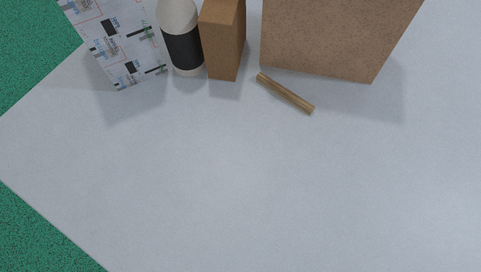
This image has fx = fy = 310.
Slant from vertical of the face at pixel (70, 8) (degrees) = 0
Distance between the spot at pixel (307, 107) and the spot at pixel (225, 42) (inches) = 5.4
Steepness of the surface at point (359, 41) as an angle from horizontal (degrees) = 90
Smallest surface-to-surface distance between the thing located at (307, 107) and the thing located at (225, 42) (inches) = 1.1
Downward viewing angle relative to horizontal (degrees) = 65
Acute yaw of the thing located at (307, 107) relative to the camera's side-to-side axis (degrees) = 39
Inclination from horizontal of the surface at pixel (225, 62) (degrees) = 90
